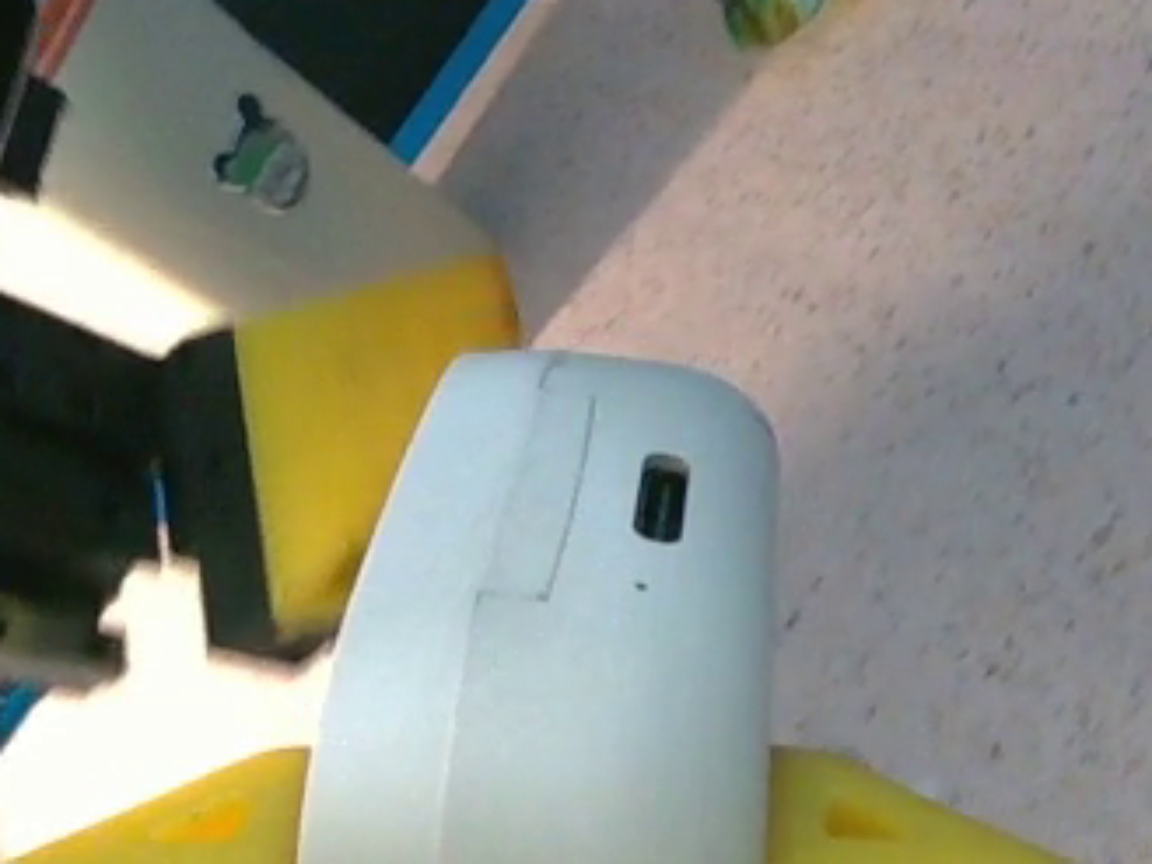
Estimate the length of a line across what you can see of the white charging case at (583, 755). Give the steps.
Physical span ≈ 2.5 cm
Opposite edges: (315, 743), (770, 764)
Apparent span = √((770 − 315)² + (764 − 743)²) = 455 px
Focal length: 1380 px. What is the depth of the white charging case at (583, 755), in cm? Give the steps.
Distance from the camera = focal length × physical span / apparent span = 1380 × 2.5 / 455 = 7.6 cm
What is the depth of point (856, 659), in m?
0.342
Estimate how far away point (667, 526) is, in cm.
8.6
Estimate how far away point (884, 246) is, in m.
0.416
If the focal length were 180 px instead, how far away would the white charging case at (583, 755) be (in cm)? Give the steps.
Distance from the camera = focal length × physical span / apparent span = 180 × 2.5 / 455 = 1.0 cm
